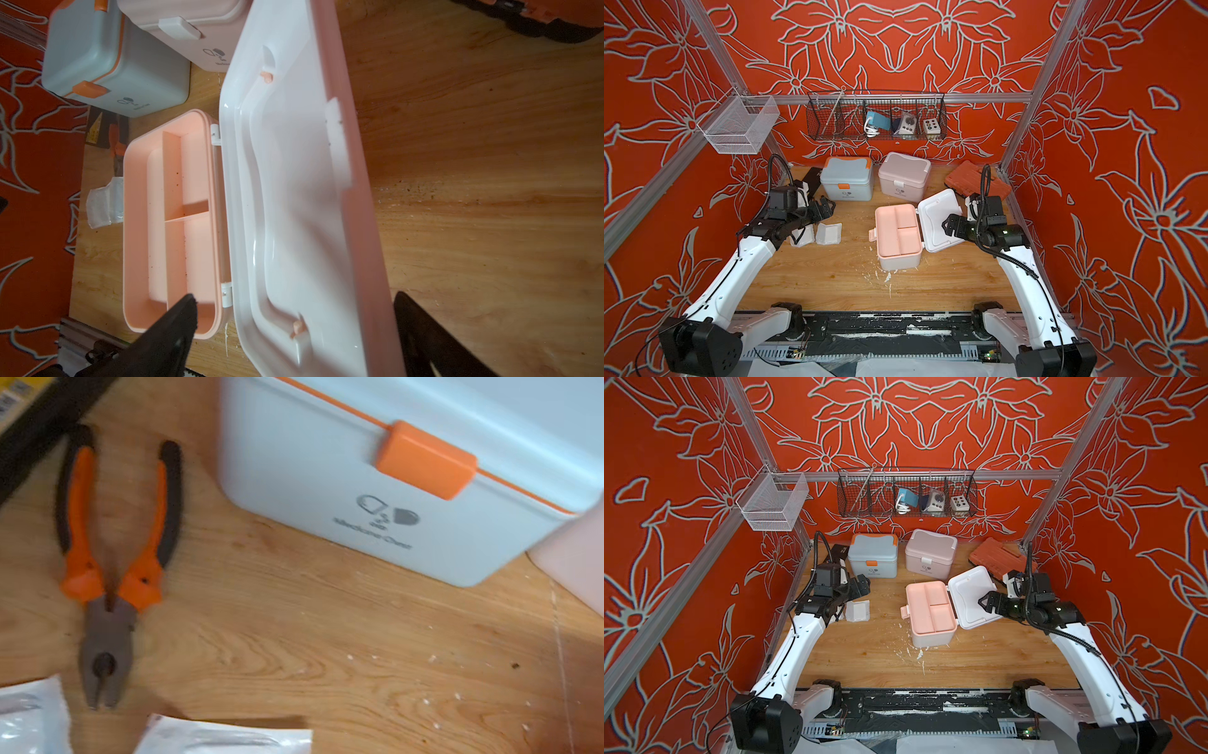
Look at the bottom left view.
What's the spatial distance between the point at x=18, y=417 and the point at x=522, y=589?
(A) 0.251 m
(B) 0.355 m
B
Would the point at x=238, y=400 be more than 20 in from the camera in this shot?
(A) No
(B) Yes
A
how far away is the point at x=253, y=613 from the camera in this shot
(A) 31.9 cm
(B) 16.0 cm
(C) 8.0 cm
A
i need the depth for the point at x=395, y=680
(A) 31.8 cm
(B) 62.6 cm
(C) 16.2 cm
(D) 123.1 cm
A
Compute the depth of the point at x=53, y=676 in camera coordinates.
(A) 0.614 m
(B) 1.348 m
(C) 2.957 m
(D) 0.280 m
D
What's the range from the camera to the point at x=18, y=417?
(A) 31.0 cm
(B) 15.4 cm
A
